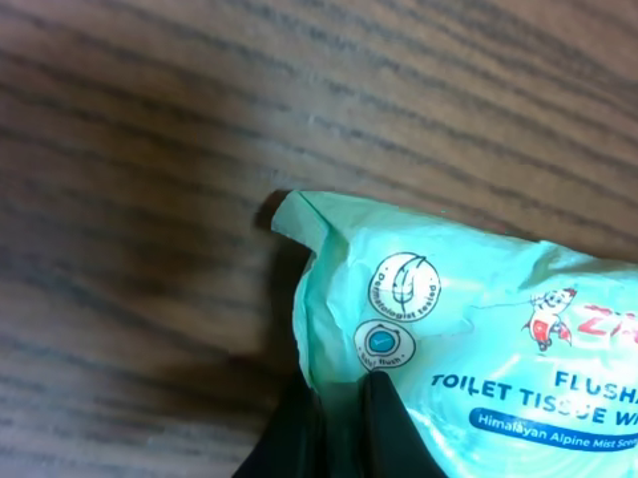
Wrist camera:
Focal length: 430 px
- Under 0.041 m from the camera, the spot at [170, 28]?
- No.
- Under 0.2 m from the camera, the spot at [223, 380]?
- Yes.
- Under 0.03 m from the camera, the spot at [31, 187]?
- No.
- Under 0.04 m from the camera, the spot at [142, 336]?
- No.
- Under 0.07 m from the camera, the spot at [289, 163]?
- No.
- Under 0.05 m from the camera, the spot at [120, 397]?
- No.
